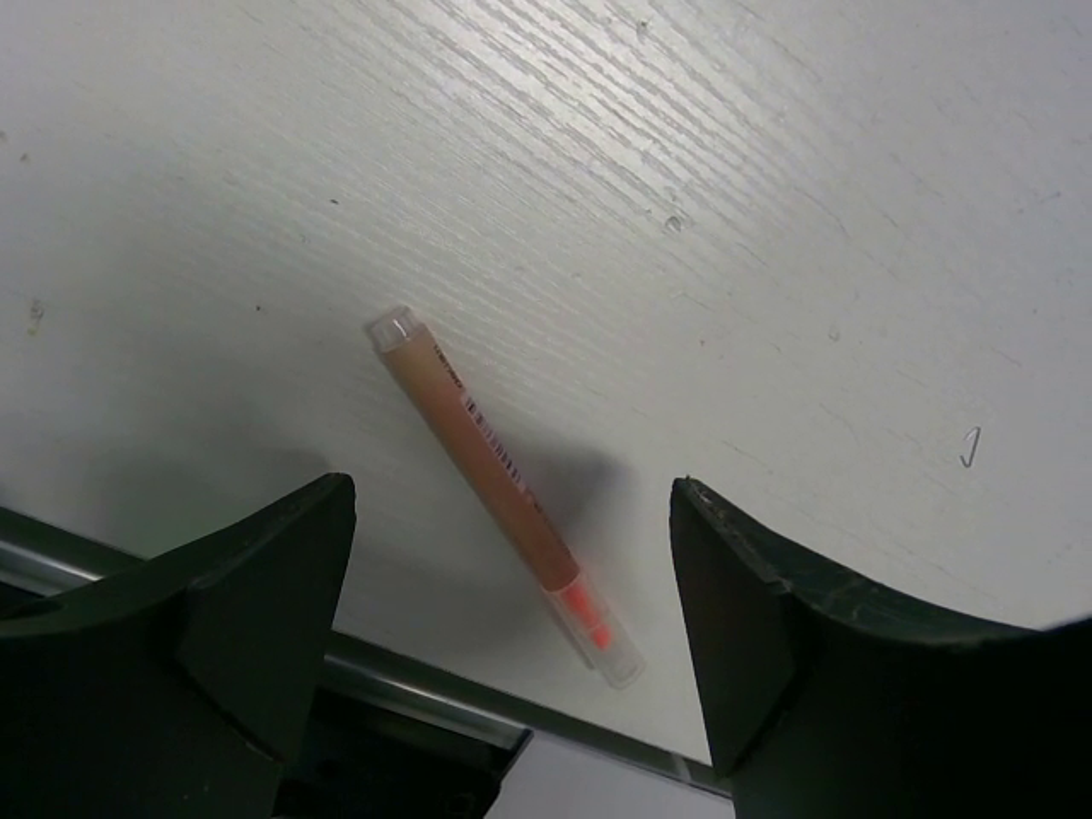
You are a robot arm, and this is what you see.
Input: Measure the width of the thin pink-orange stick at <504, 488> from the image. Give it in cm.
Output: 1.1 centimetres
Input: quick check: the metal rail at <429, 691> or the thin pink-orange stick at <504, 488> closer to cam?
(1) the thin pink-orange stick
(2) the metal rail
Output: (1)
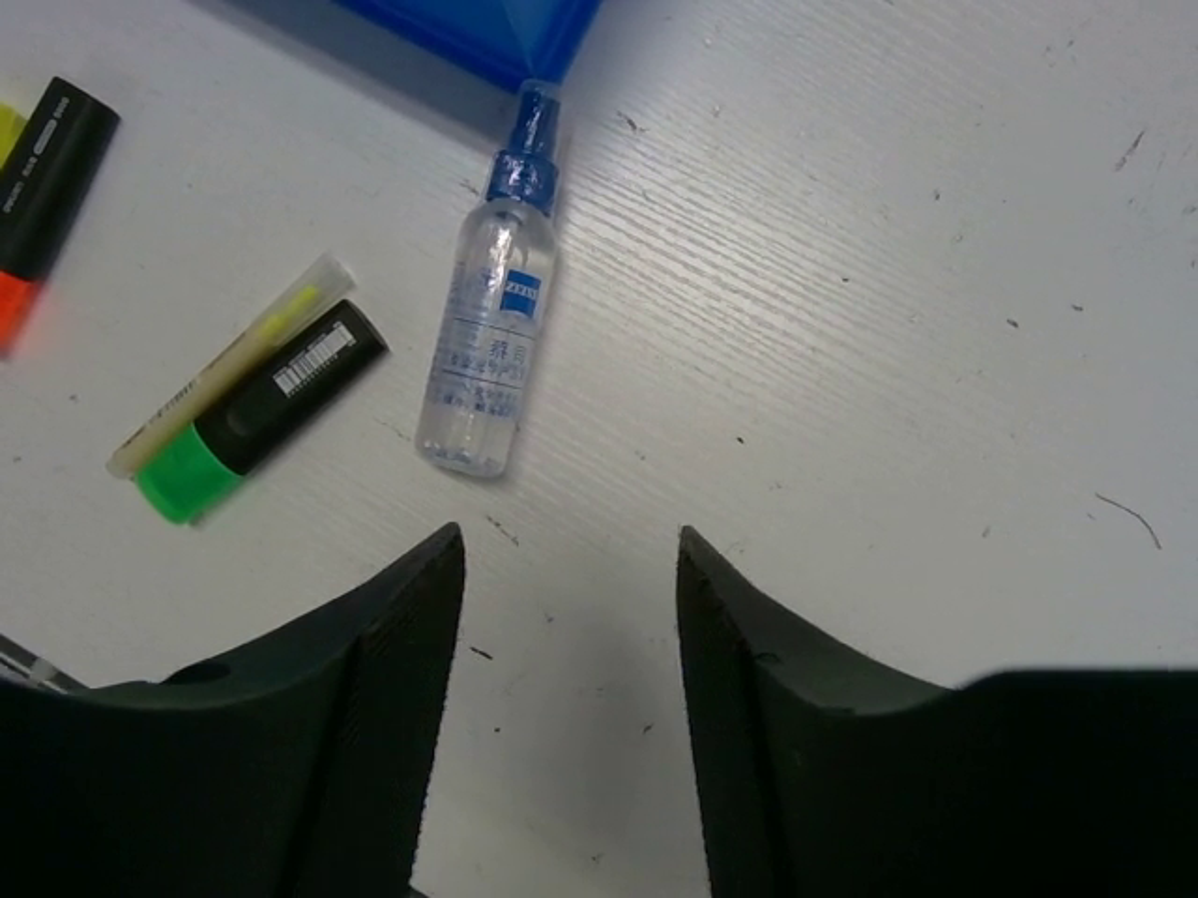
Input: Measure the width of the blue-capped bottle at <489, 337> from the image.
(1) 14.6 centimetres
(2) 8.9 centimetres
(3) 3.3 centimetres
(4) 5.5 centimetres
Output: (3)
